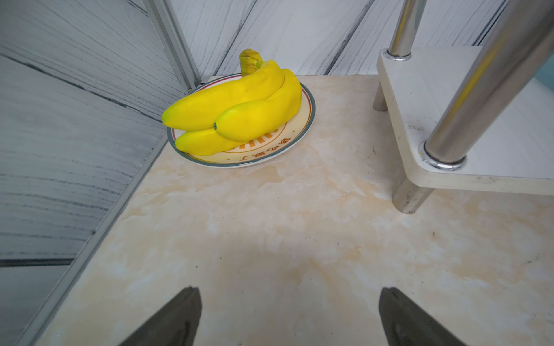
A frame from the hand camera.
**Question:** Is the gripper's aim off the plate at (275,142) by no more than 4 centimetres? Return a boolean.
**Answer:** True

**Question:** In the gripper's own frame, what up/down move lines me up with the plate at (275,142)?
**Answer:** Up by 2.2 centimetres.

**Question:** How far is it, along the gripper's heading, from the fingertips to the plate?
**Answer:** 17.5 centimetres.

